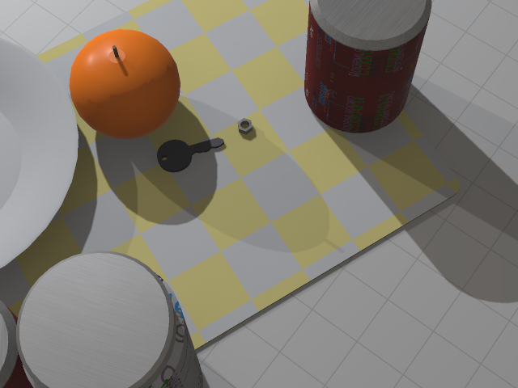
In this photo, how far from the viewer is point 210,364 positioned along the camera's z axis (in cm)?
53.0

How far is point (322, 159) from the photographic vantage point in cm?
58.7

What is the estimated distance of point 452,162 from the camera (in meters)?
0.587

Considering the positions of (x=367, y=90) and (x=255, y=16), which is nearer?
(x=367, y=90)

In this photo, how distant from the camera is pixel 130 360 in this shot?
1.251ft

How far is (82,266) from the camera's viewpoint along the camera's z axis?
1.315 feet

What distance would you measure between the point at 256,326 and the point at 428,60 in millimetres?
237

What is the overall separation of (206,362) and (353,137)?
0.187m

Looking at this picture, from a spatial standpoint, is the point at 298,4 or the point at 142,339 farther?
the point at 298,4

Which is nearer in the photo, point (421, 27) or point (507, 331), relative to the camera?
point (421, 27)

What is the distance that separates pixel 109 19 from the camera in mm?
642

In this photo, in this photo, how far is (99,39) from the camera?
55.6 centimetres

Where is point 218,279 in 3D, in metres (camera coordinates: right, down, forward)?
(-0.026, 0.056, 0.551)

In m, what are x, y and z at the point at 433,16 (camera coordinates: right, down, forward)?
(0.132, -0.134, 0.639)

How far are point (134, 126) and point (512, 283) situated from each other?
26.7 cm

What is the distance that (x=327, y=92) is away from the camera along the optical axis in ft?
1.828

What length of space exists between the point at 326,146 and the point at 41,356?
27.6cm

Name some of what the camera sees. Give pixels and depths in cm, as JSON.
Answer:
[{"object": "jar", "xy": [105, 327], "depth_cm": 38.8}, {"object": "can", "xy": [362, 60], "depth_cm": 50.8}]
